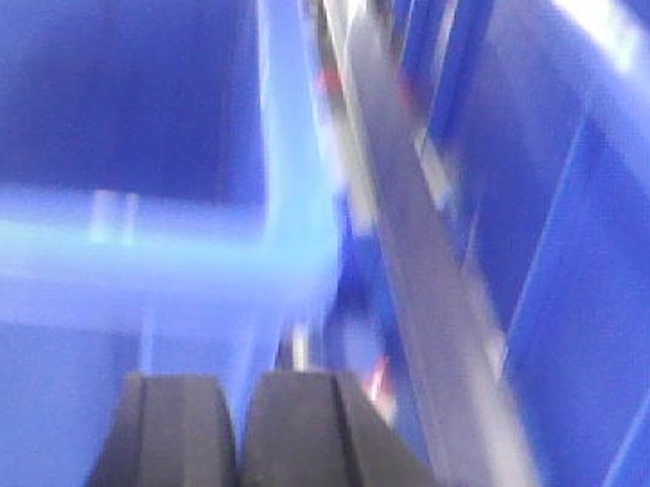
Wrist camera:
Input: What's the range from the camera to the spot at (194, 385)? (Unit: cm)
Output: Around 10.2 centimeters.
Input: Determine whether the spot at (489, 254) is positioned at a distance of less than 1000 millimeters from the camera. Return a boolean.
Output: True
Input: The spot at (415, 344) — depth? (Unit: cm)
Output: Roughly 42.0 centimeters.
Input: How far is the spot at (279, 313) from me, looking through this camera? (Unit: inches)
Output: Roughly 7.8 inches from the viewpoint.
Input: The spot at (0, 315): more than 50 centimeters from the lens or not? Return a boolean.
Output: False
